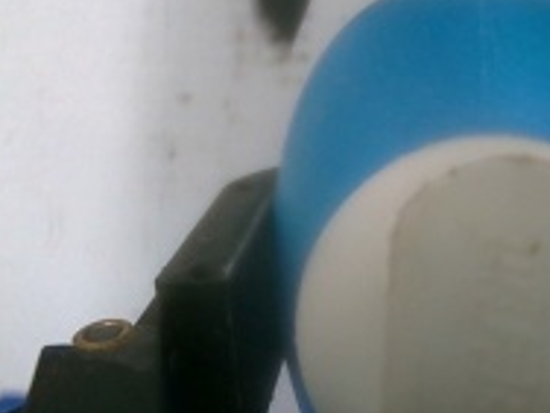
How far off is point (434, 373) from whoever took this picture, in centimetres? ~6.3cm
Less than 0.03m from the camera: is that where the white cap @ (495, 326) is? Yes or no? no
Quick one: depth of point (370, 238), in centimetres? ~6.5cm
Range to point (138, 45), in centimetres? ~35.9cm
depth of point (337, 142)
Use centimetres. ~8.0cm
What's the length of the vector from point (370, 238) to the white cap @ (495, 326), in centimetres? ~1.6cm
